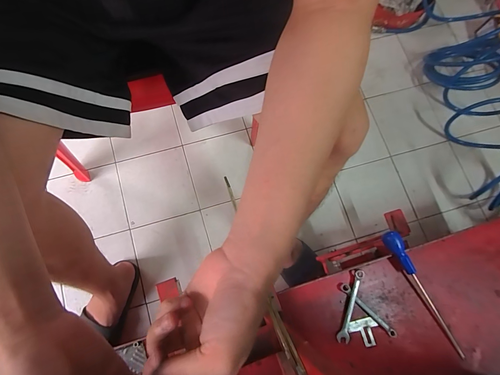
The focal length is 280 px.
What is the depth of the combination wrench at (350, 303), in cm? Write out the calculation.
Edge pixels: (360, 269), (341, 342)
True size across the view ~ 15.1 cm
Size in the image = sqrt((360 - 341)**2 + (342 - 269)**2) = 75 px
Depth = focal length * true size / size in the image = 280 * 15.1 / 75 = 56.4 cm
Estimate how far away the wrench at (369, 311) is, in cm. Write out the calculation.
Edge pixels: (339, 283), (395, 335)
True size across the view ~ 15.6 cm
Size in the image = sqrt((395 - 339)**2 + (335 - 283)**2) = 76 px
Depth = focal length * true size / size in the image = 280 * 15.6 / 76 = 57.5 cm
